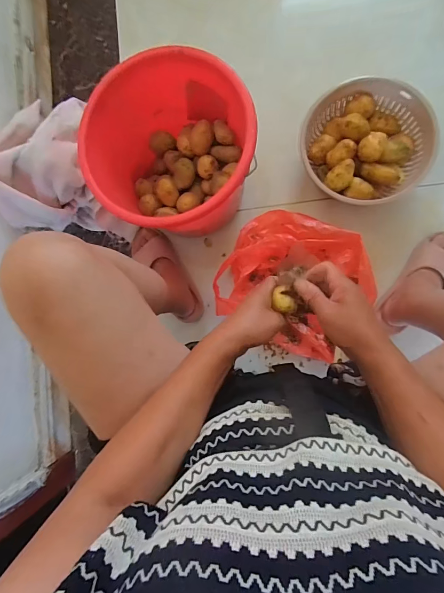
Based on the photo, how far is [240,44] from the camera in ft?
2.915

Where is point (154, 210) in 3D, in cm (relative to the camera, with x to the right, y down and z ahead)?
(-13.7, -17.5, 69.0)

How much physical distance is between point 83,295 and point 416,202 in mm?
775

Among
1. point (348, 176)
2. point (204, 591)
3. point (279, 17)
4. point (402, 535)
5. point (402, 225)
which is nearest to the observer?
point (204, 591)

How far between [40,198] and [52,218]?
0.141 ft

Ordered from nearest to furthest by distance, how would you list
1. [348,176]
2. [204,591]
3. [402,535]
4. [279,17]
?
[204,591]
[402,535]
[348,176]
[279,17]

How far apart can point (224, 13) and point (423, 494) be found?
1.064m

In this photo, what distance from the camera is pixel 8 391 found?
25.16 inches

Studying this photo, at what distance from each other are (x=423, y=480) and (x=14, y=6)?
113.0cm

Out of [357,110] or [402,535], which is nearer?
[402,535]

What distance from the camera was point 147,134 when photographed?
0.669 m

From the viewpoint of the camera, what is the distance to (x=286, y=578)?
187 mm

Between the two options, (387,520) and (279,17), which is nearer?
(387,520)

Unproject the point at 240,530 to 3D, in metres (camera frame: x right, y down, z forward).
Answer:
(0.012, 0.151, 0.219)

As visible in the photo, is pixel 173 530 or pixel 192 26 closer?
pixel 173 530

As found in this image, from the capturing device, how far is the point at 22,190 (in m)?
0.667

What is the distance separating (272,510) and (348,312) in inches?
8.86

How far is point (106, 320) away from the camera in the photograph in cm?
34.1

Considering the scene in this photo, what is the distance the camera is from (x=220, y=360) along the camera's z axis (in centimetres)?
39.4

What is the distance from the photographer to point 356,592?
0.588 ft

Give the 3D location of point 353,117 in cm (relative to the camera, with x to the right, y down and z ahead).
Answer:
(25.9, -35.4, 67.1)

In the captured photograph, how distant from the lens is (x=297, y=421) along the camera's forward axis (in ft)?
1.070

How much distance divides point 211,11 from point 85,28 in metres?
0.317
